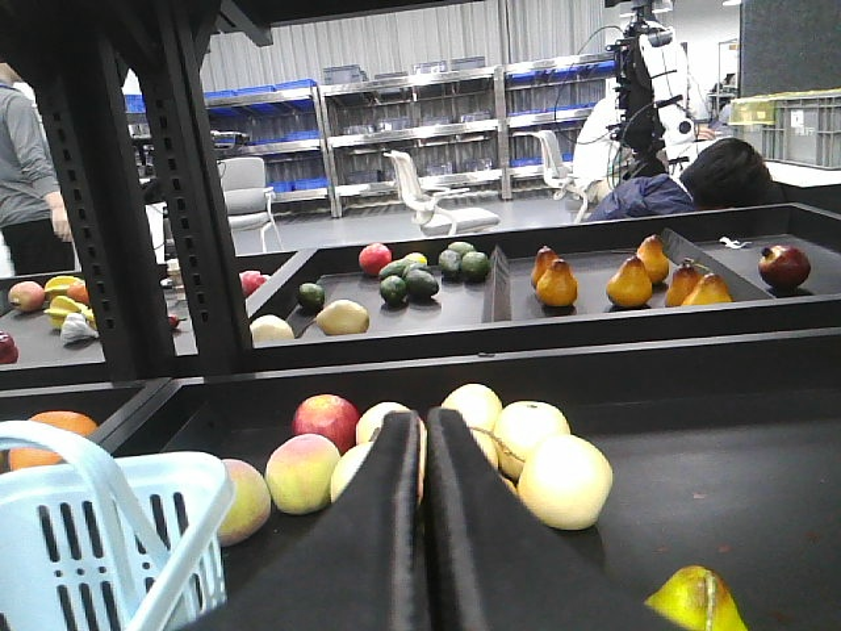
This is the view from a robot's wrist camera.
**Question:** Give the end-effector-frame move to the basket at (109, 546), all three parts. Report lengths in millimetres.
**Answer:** left 148, down 156, forward 153

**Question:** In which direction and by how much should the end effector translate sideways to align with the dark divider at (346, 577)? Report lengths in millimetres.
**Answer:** left 8

